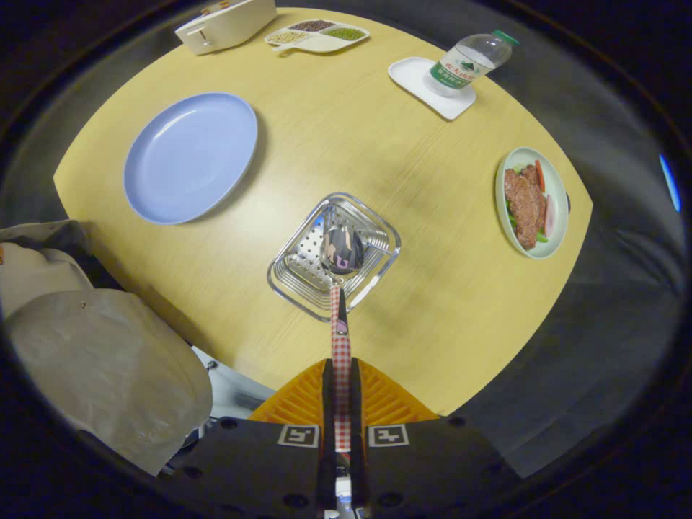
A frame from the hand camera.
Query: quick check: the surface at 479,314 or the surface at 386,414 closer to cam?
Result: surface at 386,414
Query: Quick one: depth of the surface at 377,435 in m? Just the number.
Result: 0.057
Query: In this picture, how far from the camera is the surface at 150,218 in m? Just the number.
Result: 0.232
Query: Does the surface at 249,395 or the surface at 176,285 sit farther from the camera?
Result: surface at 249,395
Query: How far is the surface at 150,269 from me, looking through this camera in m? Just the number.
Result: 0.268
